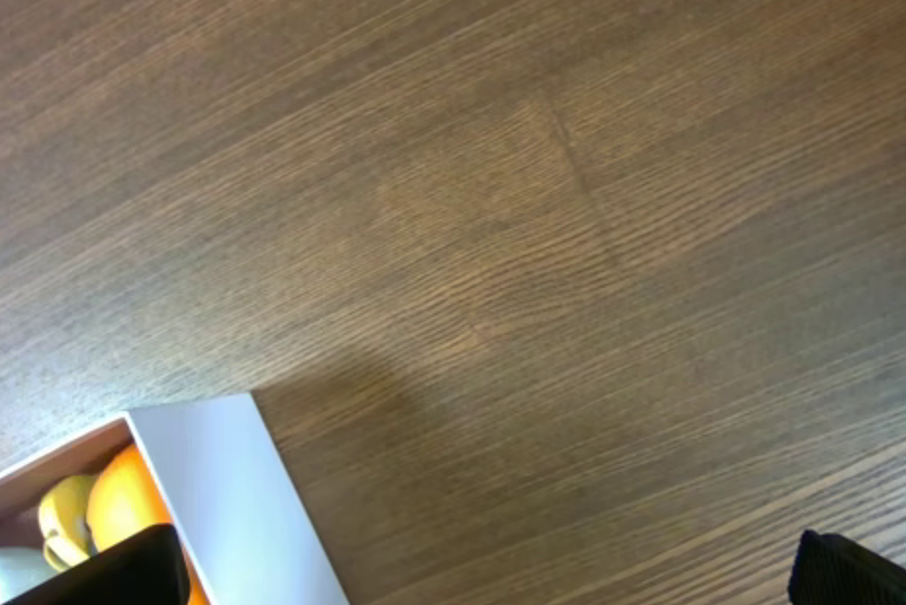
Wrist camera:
The camera depth at the orange toy is 0.254 meters.
The lateral correction needed for the orange toy is to the left.
